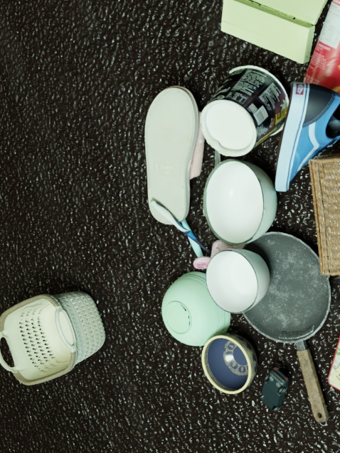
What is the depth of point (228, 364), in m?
1.216
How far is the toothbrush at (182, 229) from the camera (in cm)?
126.2
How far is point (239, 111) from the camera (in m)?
1.052
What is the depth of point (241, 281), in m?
1.133
